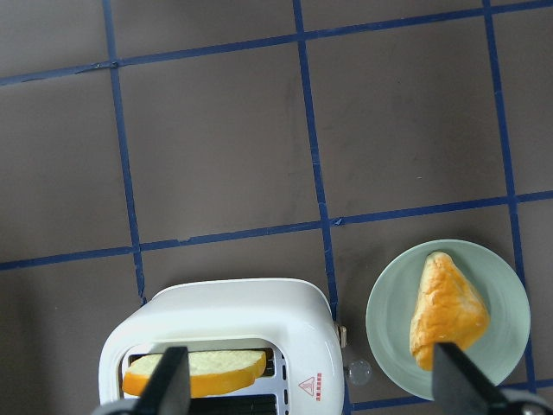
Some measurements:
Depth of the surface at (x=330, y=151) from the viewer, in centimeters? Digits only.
51.2
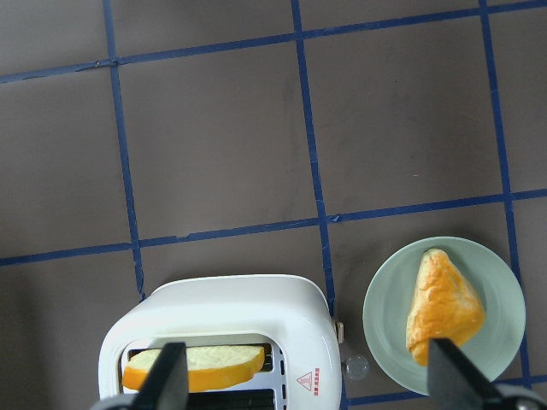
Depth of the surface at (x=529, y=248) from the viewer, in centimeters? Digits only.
50.8
